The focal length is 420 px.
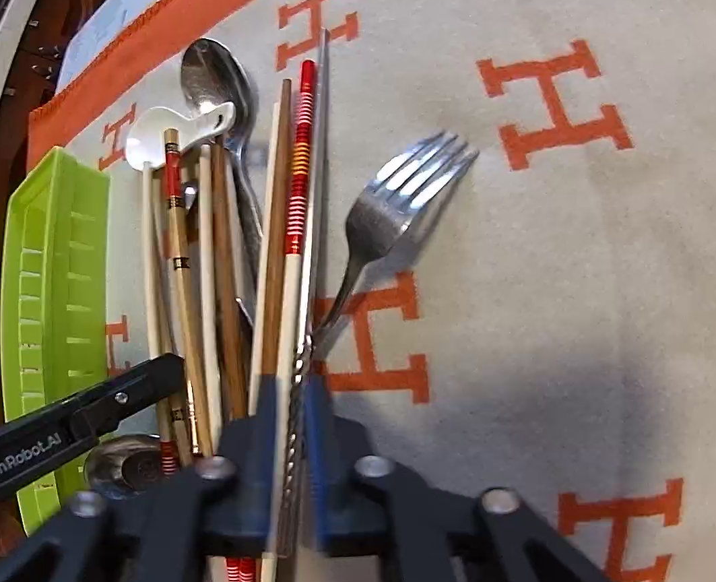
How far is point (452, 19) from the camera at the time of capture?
0.14 meters

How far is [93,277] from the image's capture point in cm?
21.9

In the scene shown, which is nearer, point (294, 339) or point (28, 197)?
point (294, 339)

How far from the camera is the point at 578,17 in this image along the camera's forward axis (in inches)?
4.42

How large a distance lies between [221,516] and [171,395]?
0.383 ft

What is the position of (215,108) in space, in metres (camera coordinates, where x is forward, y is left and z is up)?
(0.170, 0.064, 0.085)

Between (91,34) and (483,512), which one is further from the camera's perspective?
(91,34)

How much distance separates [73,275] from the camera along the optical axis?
20.6 cm

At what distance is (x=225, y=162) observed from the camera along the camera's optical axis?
16.7cm

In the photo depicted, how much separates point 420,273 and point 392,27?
0.337ft

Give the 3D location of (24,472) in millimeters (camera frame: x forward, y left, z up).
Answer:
(86, 98, -58)

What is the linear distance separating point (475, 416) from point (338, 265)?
73 millimetres

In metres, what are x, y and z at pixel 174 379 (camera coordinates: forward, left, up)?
(0.165, 0.079, -0.040)

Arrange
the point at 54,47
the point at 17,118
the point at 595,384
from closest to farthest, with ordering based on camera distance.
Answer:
the point at 595,384 < the point at 17,118 < the point at 54,47

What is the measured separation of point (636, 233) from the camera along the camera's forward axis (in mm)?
106

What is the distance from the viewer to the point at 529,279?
0.12 metres

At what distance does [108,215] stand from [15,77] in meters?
0.37

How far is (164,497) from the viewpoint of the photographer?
0.07 meters

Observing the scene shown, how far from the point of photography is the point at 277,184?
0.14 metres

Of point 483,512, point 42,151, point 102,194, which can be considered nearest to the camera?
point 483,512

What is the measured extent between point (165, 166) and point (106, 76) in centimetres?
18.2

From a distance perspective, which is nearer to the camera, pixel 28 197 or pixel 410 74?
pixel 410 74

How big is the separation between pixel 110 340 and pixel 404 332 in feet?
0.61
